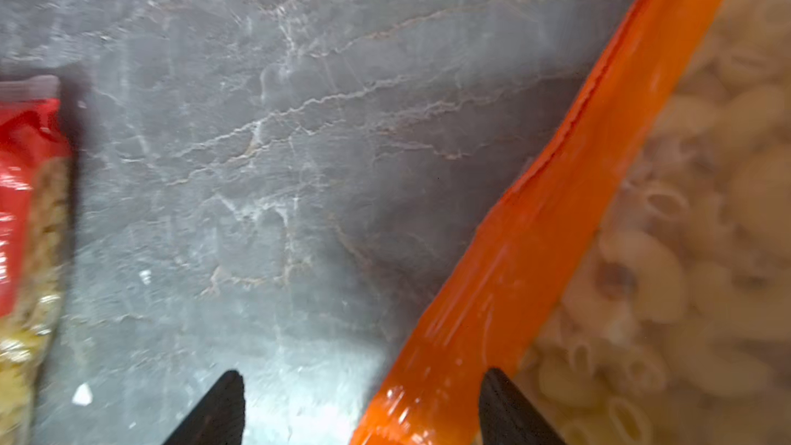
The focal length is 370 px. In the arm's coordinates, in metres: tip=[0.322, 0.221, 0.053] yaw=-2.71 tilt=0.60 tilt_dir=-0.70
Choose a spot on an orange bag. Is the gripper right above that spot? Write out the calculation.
Orange bag: pixel (481, 321)
Spot straight below the gripper: (383, 340)
Gap right in the image ≈ 0.033 m
Gap up in the image ≈ 0.014 m
Image right, in the arm's axes = (cos(yaw), sin(yaw)) = (cos(-2.71), sin(-2.71)) = (-0.908, -0.418)
Image up, in the arm's axes = (-sin(yaw), cos(yaw)) = (0.418, -0.908)
Move = gap right · image right + gap up · image up = 0.033 · (-0.908, -0.418) + 0.014 · (0.418, -0.908) = (-0.024, -0.027) m
Target = tip + move = (0.322, 0.221) + (-0.024, -0.027) = (0.298, 0.194) m
Distance to move = √((-0.024)² + (-0.027)²) = 0.036 m
Lined up (within 0.02 m)? 0.036 ≥ 0.02, so no
